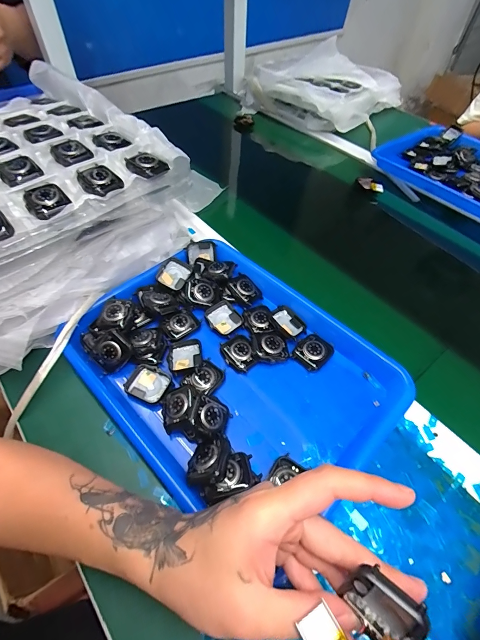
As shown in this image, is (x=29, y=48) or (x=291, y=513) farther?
(x=29, y=48)

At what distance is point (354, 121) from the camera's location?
2.410ft

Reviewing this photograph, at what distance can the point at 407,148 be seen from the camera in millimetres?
660

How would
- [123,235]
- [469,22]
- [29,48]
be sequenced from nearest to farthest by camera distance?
[123,235]
[29,48]
[469,22]

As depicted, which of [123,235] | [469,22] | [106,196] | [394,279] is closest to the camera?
[106,196]

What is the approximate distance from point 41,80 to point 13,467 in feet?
1.851

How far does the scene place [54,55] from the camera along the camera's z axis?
1.651 feet

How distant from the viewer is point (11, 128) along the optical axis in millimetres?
397

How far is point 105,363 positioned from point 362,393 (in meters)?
0.283

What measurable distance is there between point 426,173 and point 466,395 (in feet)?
1.389

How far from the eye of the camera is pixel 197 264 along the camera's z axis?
0.444 m

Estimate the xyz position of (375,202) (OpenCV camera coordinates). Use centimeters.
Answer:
(25.6, -22.3, 61.1)

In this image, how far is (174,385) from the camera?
34.5 cm

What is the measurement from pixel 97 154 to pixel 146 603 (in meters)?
0.438

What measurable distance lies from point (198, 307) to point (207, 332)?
0.121 ft

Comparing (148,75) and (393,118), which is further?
(148,75)

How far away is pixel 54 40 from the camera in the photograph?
464 mm

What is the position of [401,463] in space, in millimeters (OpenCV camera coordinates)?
(155, 138, 309)

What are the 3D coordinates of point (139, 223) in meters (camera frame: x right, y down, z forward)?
(-0.119, -0.115, 0.383)

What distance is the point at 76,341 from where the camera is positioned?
367mm

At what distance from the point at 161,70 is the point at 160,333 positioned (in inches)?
56.63

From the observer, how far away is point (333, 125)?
0.698 m

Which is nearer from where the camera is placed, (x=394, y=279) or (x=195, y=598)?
(x=195, y=598)
